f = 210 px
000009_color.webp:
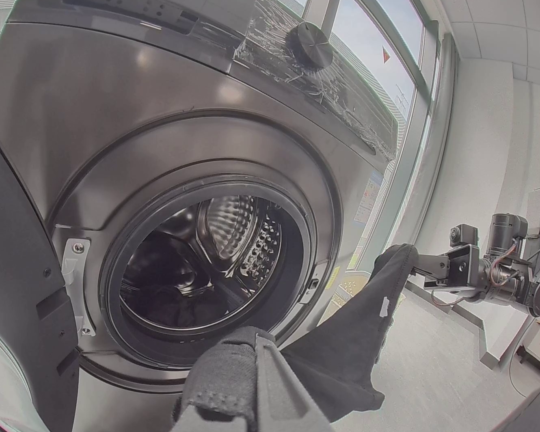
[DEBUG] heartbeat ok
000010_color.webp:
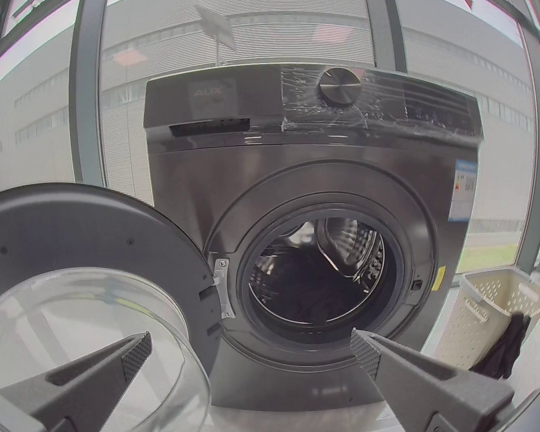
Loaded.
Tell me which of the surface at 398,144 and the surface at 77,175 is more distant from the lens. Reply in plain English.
The farther one is the surface at 77,175.
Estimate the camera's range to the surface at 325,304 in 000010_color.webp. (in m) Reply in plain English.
I'd say 0.494 meters.
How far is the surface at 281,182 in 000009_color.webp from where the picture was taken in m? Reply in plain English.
Roughly 0.272 meters from the viewpoint.
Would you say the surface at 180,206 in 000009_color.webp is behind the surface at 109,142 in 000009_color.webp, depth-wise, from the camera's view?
Yes
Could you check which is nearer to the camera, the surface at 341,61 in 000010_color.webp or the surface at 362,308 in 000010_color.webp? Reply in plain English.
That would be the surface at 362,308 in 000010_color.webp.
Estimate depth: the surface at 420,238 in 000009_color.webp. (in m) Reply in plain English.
1.990 meters or so.
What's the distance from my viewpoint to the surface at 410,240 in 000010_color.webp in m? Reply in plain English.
Roughly 0.346 meters.
